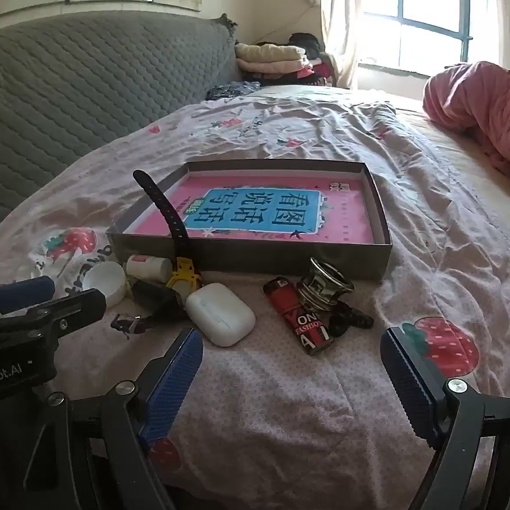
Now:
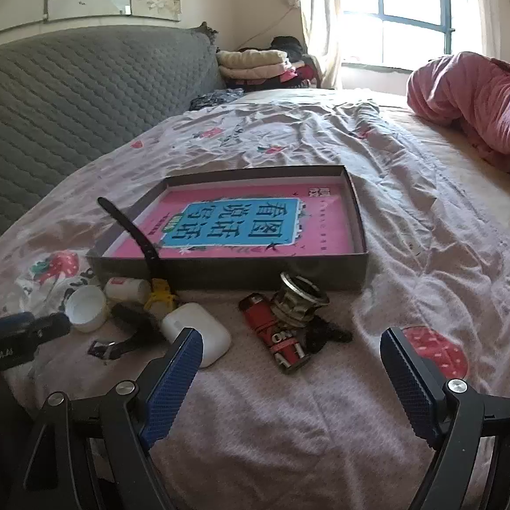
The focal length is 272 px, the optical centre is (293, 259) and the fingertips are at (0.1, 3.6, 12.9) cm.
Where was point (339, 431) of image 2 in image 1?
[362, 410]
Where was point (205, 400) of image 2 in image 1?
[231, 377]
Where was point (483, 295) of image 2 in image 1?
[493, 294]
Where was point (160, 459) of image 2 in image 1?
[179, 438]
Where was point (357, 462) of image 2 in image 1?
[379, 442]
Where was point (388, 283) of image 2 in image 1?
[408, 275]
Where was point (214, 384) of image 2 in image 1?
[239, 362]
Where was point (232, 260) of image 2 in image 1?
[257, 244]
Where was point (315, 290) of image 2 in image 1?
[341, 276]
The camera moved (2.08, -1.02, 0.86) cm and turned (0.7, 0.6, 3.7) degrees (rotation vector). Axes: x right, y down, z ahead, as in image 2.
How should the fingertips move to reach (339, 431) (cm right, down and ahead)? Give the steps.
Match in image 1: (362, 410)
Lens distortion: too large to triangulate
Estimated depth ≈ 14.1 cm
Right of the camera ≈ 2.8 cm
Down from the camera ≈ 10.6 cm
Offset = (right, down, depth) − fingertips = (2.8, 10.6, 14.1) − (0.1, 3.6, 12.9) = (2.7, 7.0, 1.2) cm
Between the fingers? no
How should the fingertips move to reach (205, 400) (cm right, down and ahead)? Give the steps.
Match in image 1: (231, 377)
Lens distortion: too large to triangulate
Estimated depth ≈ 16.2 cm
Right of the camera ≈ -6.0 cm
Down from the camera ≈ 9.7 cm
Offset = (right, down, depth) − fingertips = (-6.0, 9.7, 16.2) − (0.1, 3.6, 12.9) = (-6.1, 6.1, 3.3) cm
Between the fingers? no
